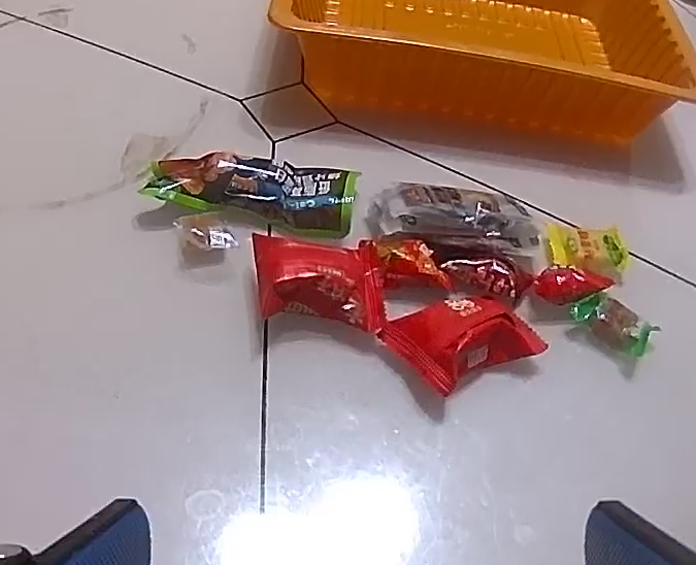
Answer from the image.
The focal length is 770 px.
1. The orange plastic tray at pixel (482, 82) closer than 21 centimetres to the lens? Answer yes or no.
No.
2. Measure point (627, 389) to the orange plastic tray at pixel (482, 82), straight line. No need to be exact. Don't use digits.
Twenty centimetres.
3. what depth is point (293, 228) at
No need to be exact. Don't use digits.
Forty-one centimetres.
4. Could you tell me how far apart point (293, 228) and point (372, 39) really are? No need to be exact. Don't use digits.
Twelve centimetres.
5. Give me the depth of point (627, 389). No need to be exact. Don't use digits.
Thirty-seven centimetres.
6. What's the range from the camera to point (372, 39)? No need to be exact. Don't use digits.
Forty-two centimetres.
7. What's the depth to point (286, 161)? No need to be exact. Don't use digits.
Forty-five centimetres.
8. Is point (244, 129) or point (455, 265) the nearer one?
Point (455, 265).
